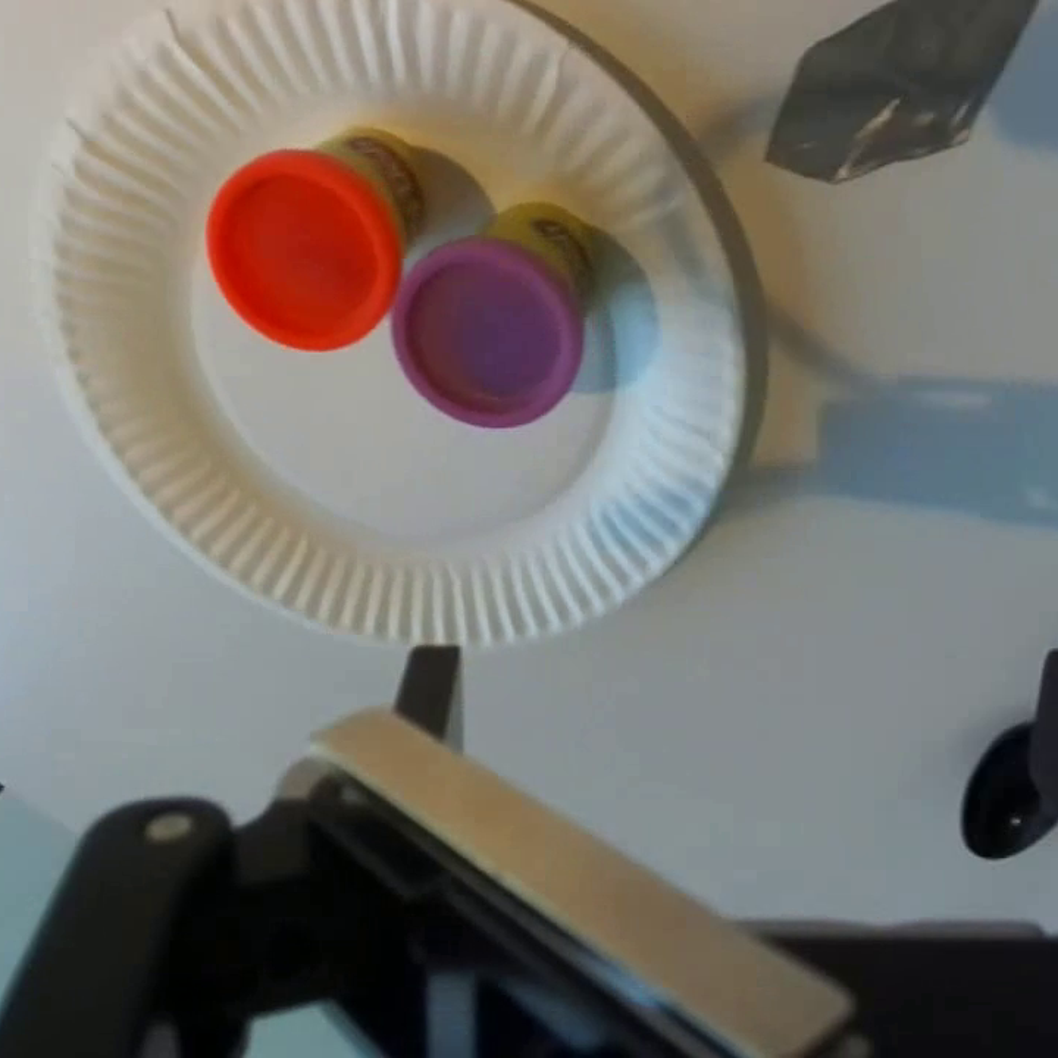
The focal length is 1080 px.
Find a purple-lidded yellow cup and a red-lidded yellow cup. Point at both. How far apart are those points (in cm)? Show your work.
Purple-lidded yellow cup: pixel (492, 326), depth: about 27.5 cm
Red-lidded yellow cup: pixel (307, 246), depth: about 27.1 cm
Offset across the image: about 5.0 cm
Depth offset = 27.5 - 27.1 = 0.4 cm
Total distance = sqrt(offset across the image^2 + depth offset^2) = sqrt(5.0^2 + 0.4^2) = 5.0 cm
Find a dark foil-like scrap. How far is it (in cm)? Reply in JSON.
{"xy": [904, 88], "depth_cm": 27.1}
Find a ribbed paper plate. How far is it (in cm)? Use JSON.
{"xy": [429, 601], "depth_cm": 39.1}
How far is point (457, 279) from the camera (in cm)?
26.7
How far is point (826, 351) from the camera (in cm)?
31.6
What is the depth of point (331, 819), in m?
0.108
